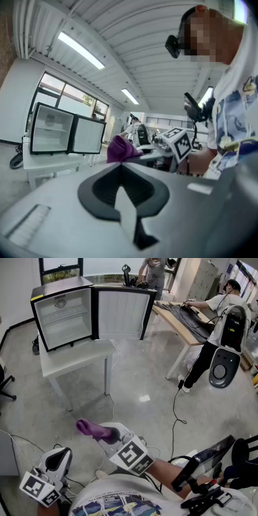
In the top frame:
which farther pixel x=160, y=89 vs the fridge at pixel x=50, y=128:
Pixel x=160, y=89
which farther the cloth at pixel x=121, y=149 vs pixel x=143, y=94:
Pixel x=143, y=94
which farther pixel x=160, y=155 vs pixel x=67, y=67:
Pixel x=67, y=67
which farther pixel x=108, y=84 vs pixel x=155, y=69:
Pixel x=108, y=84
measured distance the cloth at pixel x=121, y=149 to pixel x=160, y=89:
2.83 meters
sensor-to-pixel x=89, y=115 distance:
3.32 meters
